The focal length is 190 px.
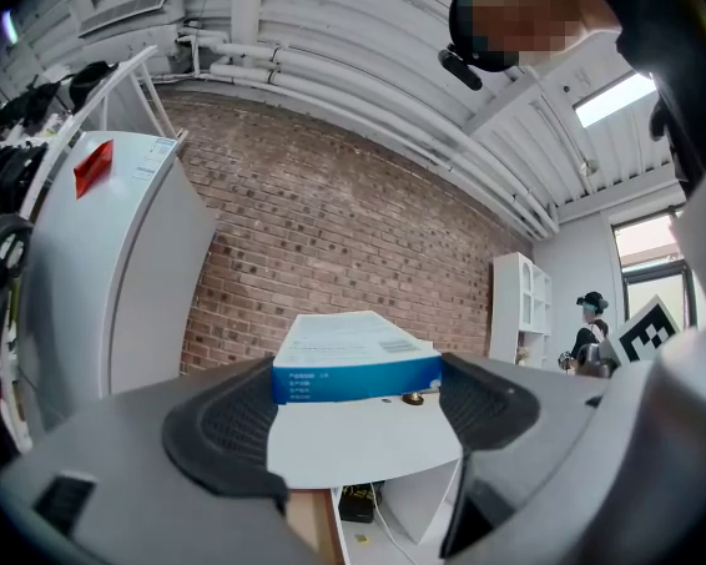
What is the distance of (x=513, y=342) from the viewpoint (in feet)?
3.902

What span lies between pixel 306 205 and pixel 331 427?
1118 mm

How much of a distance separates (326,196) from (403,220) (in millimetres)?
563

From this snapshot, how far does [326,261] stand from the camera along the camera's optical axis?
104.1 cm

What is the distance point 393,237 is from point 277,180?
0.813 metres

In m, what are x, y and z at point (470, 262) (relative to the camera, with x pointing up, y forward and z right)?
(0.165, 1.477, 1.036)

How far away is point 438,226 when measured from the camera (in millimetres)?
1378

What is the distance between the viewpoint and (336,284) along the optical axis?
3.439 ft

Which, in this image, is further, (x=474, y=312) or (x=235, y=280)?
(x=474, y=312)

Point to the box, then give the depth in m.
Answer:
[354,368], 0.076 m

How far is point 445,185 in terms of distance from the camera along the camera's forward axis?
148.5cm

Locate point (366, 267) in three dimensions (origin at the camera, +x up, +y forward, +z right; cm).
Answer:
(9.0, 112.2, 7.8)

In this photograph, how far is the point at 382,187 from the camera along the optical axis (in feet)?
4.020

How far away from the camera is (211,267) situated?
829 millimetres

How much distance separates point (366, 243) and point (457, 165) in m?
1.131

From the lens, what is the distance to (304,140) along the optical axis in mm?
1052

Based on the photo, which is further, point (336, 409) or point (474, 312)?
point (474, 312)

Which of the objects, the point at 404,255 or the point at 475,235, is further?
the point at 475,235
